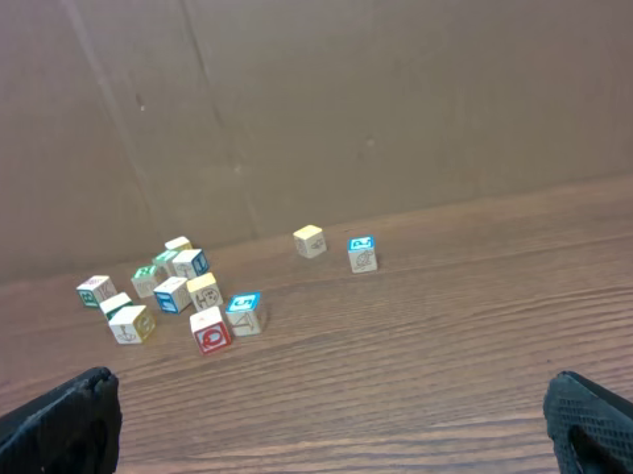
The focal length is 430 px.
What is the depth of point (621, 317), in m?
0.342
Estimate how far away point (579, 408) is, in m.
0.082
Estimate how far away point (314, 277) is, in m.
0.507
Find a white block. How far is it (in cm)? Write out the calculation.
Position in the image: (131, 323)
Edges: (124, 307), (141, 341)
Span in pixels = sqrt((141 - 124)^2 + (341 - 307)^2) = 38 px
Physical span ≈ 4.2 cm
Depth = focal length * physical span / span in pixels = 430 * 4.2 / 38 = 47.5 cm
